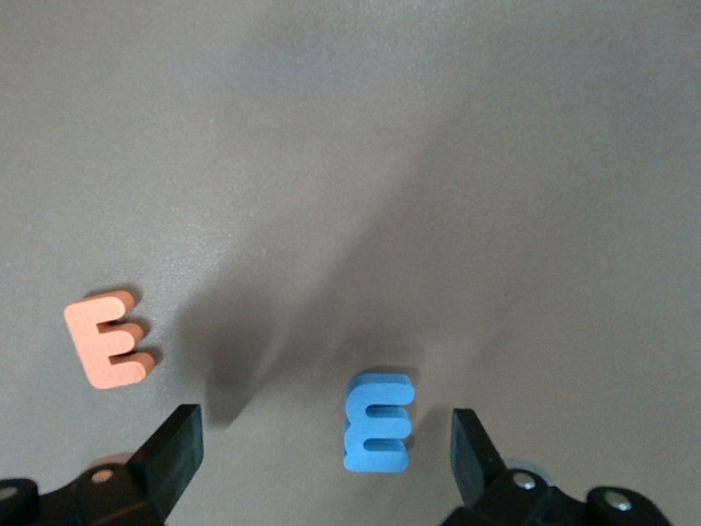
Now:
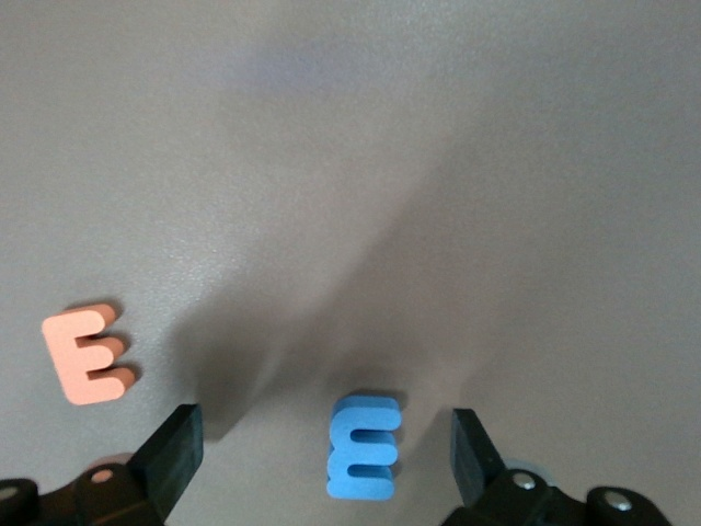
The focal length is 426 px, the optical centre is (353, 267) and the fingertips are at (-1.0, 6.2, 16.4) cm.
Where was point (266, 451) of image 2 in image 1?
[283, 428]
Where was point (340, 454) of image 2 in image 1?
[356, 429]
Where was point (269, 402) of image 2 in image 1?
[285, 381]
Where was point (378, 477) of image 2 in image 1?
[393, 450]
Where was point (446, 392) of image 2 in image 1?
[455, 369]
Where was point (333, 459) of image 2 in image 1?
[349, 434]
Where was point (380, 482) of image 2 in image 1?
[395, 455]
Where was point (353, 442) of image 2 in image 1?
[368, 417]
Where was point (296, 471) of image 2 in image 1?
[313, 447]
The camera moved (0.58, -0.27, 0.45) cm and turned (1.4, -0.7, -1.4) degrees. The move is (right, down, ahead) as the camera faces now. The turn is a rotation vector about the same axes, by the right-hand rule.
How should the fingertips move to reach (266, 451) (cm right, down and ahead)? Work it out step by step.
Match in image 1: (283, 428)
Lens distortion: small
With the camera's turn undone = (283, 428) rotated by (-1.4, 0.7, 1.4) degrees = (284, 438)
Shift in x = 284 - 266 = 18 px
Pixels from centre = 284 - 353 = -69 px
Depth = (focal length × move right - pixels from centre × move ahead) / shift = (426 × 0.58 - (-69) × 0.45) / 18 = (247.08 - (-31.05)) / 18 = 278.13 / 18 = 15.5 cm
Right of the camera = (x - centre x) × depth / focal length = (266 - 353) × 15.5 / 426 = -3.2 cm
Down from the camera = (y - centre y) × depth / focal length = (451 - 267) × 15.5 / 426 = 6.7 cm
From the fingertips = (right, down, depth) - fingertips = (-3.2, 6.7, 15.5) - (-1.0, 6.2, 16.4) = (-2.2, 0.5, -0.9) cm
Between the fingers? maybe
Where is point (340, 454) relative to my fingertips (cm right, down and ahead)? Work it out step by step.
Match in image 1: (356, 429)
Lens distortion: small
With the camera's turn undone = (356, 429) rotated by (-1.4, 0.7, 1.4) degrees = (357, 441)
Shift in x = 357 - 340 = 17 px
Pixels from centre = 357 - 353 = 4 px
Depth = (focal length × move right - pixels from centre × move ahead) / shift = (426 × 0.58 - 4 × 0.45) / 17 = (247.08 - 1.8) / 17 = 245.28 / 17 = 14.4 cm
Right of the camera = (x - centre x) × depth / focal length = (340 - 353) × 14.4 / 426 = -0.4 cm
Down from the camera = (y - centre y) × depth / focal length = (454 - 267) × 14.4 / 426 = 6.3 cm
From the fingertips = (right, down, depth) - fingertips = (-0.4, 6.3, 14.4) - (-1.0, 6.2, 16.4) = (0.6, 0.1, -2.0) cm
Between the fingers? yes
